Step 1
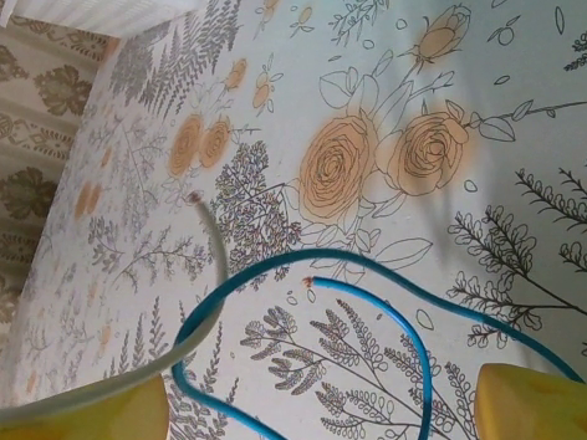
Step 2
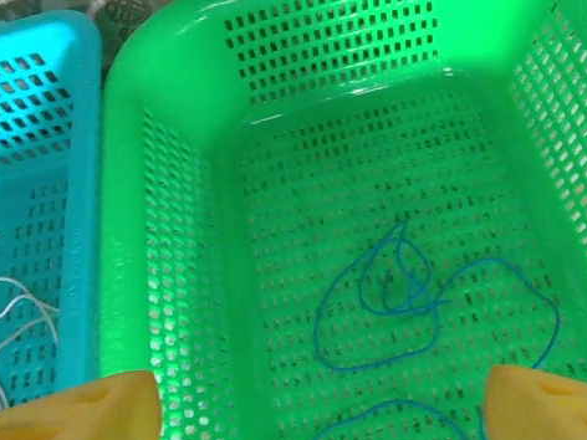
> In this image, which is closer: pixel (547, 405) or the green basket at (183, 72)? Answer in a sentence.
I'd say pixel (547, 405).
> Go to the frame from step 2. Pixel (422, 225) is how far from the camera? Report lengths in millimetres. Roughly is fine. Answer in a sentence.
It's roughly 297 millimeters from the lens.
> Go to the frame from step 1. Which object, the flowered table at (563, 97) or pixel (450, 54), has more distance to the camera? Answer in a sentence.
Pixel (450, 54) is further.
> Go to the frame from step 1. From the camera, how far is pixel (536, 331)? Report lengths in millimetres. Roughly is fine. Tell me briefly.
102 millimeters from the camera.
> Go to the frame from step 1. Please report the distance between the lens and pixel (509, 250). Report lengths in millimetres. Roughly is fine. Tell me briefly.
112 millimeters.
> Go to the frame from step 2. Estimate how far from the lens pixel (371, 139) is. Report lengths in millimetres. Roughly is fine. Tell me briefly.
326 millimeters or so.
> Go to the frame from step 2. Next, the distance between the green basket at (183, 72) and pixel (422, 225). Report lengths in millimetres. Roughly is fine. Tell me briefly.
176 millimeters
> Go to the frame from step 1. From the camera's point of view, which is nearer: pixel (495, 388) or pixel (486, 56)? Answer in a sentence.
Pixel (495, 388) is the nearer one.
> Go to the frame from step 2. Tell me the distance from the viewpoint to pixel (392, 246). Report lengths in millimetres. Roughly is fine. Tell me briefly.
296 millimeters from the camera.
